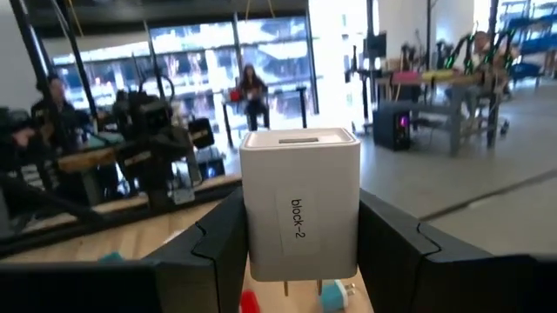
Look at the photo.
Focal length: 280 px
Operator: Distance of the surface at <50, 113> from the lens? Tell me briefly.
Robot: 1.58 m.
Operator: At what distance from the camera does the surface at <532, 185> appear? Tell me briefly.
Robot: Roughly 2.23 m from the viewpoint.
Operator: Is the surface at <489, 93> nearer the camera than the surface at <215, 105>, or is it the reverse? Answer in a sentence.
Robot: The surface at <489, 93> is nearer the lens.
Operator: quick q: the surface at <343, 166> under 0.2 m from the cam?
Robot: Yes
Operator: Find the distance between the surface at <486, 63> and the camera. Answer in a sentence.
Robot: It's roughly 2.78 m from the lens.
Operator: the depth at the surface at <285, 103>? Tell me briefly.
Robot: 4.48 m or so.
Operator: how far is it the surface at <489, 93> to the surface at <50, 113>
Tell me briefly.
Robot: Best guess: 3.79 m.
